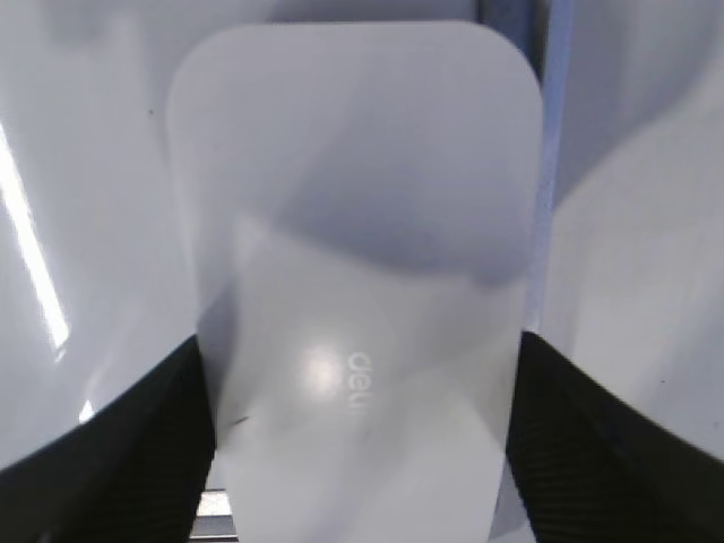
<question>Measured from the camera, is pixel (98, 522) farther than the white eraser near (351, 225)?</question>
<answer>No.</answer>
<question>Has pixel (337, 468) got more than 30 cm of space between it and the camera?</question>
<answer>No.</answer>
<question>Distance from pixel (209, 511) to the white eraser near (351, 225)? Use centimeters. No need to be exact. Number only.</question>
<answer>12</answer>
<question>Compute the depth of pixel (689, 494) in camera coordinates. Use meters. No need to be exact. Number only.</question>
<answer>0.06</answer>
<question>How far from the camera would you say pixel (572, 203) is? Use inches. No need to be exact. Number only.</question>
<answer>5</answer>
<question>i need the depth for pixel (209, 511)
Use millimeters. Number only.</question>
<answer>167</answer>
